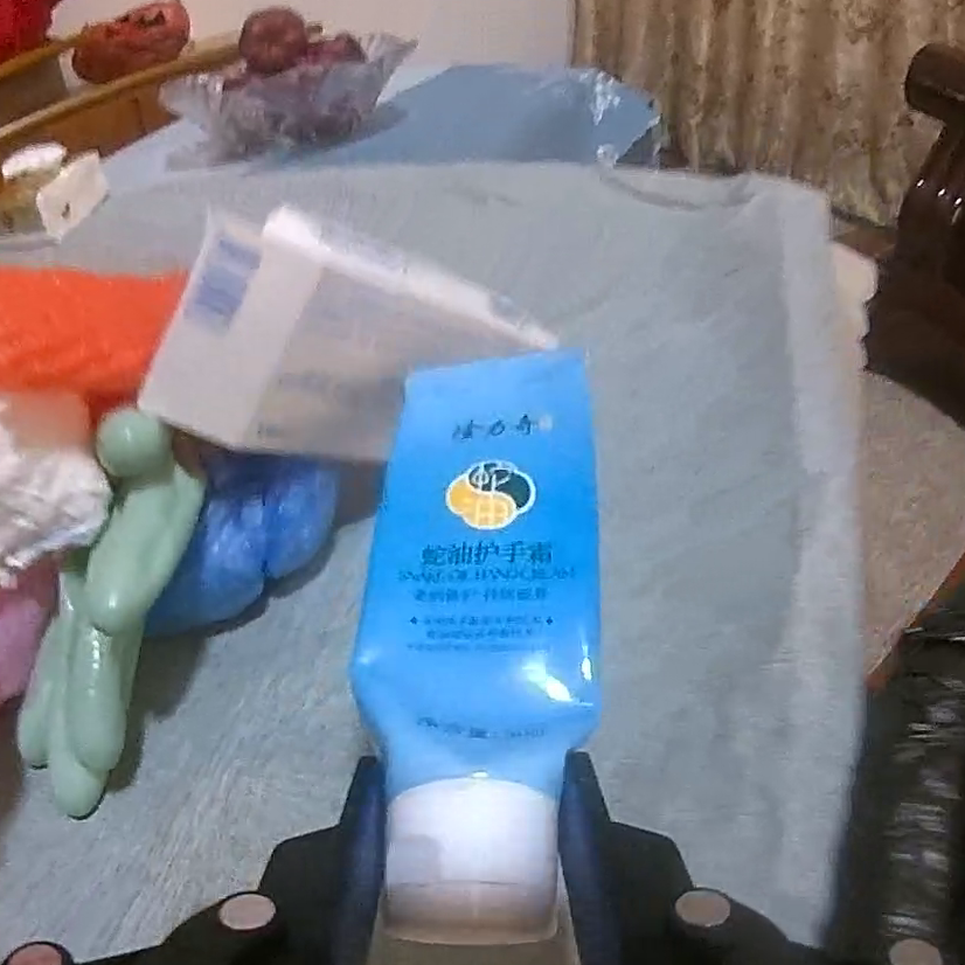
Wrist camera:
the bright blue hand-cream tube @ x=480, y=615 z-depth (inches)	5
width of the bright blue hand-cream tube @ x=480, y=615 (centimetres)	4
